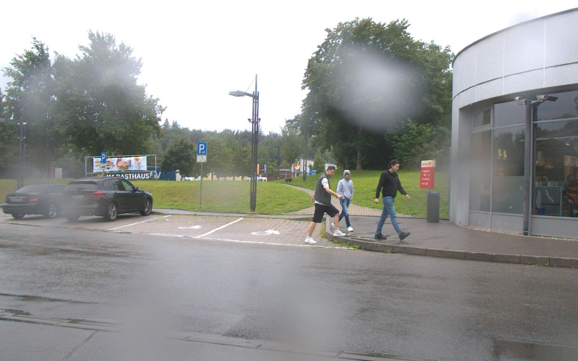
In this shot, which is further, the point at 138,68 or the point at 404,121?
the point at 138,68

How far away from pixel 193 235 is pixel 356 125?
1283 inches

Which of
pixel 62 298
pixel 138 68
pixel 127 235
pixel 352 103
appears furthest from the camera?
pixel 138 68

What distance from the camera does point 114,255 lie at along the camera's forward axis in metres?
10.8

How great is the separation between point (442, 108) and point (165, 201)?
2326 cm

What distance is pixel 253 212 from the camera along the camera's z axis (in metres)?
22.9

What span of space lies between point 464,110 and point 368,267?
9565 mm

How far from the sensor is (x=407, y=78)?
40.4 metres

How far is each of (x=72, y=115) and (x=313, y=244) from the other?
43559mm

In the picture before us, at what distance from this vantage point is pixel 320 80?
44134mm

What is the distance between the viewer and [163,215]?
22.7 metres

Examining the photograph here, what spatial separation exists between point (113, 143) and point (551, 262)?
176 feet

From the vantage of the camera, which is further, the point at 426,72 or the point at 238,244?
the point at 426,72

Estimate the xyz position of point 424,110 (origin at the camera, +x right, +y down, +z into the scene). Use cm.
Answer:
(1126, -554, 4299)

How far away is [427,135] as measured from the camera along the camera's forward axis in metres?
39.9

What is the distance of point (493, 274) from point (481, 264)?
36.5 inches

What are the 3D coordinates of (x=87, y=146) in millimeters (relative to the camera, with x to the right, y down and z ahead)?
(-23365, -3792, 60448)

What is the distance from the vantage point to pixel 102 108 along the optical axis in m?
53.1

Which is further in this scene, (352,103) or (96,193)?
(352,103)

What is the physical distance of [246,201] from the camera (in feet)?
86.8

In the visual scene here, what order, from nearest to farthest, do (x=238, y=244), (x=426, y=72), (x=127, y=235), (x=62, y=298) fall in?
(x=62, y=298) → (x=238, y=244) → (x=127, y=235) → (x=426, y=72)

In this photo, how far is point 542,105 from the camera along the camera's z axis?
15.6m

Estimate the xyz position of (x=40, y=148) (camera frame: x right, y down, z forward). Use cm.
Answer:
(-2484, -310, 5235)
